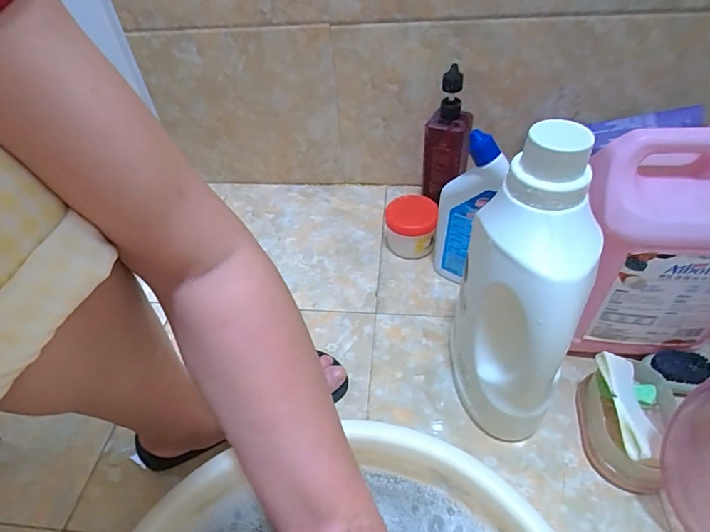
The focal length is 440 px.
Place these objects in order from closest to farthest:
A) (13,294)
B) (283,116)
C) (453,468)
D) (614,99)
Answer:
1. (13,294)
2. (453,468)
3. (614,99)
4. (283,116)

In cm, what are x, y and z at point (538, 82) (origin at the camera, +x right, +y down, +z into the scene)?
(27.9, -27.9, 67.1)

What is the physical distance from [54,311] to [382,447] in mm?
262

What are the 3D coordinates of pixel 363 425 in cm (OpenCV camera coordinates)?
(0.7, 13.4, 37.1)

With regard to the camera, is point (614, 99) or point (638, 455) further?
point (614, 99)

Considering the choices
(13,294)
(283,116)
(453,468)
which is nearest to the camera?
(13,294)

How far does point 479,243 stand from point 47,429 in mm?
544

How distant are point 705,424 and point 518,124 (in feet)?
1.609

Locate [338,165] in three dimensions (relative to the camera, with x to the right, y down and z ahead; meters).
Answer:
(-0.030, -0.185, 0.814)

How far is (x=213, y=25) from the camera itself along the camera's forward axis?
2.119 feet

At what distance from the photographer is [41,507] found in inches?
18.85

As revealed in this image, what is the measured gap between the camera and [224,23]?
0.640 m

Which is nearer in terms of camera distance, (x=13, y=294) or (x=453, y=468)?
(x=13, y=294)

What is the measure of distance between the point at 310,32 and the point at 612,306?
0.543 m

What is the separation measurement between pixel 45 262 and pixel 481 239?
318 mm

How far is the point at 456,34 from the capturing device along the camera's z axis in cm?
65.1

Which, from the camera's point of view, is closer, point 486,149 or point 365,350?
point 486,149

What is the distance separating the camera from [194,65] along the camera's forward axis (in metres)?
0.694

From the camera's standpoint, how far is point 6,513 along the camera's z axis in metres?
0.472

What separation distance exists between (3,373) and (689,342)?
611 mm

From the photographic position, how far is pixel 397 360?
568 millimetres

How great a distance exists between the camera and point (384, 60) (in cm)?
67.5

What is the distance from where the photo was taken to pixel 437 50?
0.665m
